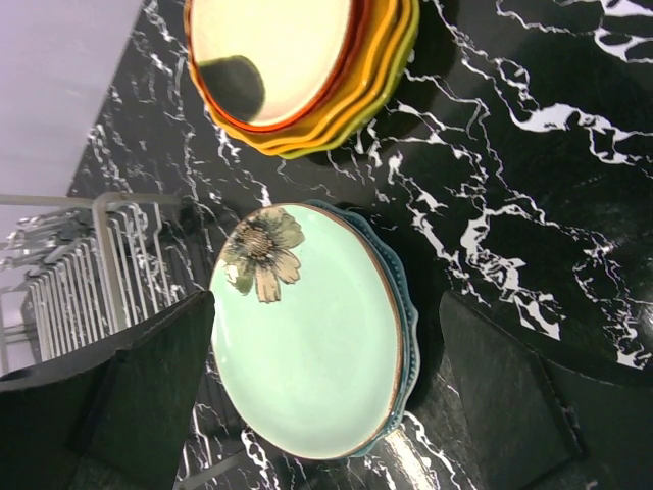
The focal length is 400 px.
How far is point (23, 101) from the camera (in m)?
0.521
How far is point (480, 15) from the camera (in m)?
0.253
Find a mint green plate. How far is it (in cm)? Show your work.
Location: (307, 341)
Edges: (302, 204), (311, 459)
Size in pixels = √((311 − 302)² + (459 − 204)²) = 255 px
Real size ≈ 19.1 cm
Depth = focal length × real size / size in pixels = 400 × 19.1 / 255 = 30.0 cm
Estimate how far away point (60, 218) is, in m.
0.437
